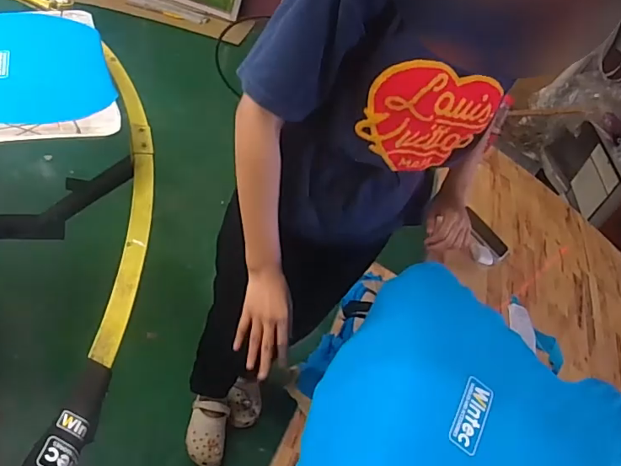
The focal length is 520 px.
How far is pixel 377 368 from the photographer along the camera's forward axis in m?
0.715

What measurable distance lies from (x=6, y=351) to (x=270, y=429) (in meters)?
0.826

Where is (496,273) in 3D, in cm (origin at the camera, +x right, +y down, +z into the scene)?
(42.4, 6.5, 111.0)

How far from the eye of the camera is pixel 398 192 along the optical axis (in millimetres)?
872

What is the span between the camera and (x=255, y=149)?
0.761 m

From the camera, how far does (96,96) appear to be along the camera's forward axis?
3.082ft

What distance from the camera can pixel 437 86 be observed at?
68.7 centimetres

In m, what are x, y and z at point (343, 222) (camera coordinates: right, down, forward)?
(0.058, -0.019, 0.902)

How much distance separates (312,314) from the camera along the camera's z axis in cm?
110.9

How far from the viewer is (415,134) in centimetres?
73.9

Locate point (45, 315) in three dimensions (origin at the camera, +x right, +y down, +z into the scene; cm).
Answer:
(-77.7, 23.1, 136.4)

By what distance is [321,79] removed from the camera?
2.219ft

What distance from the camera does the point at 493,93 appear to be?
74.6cm
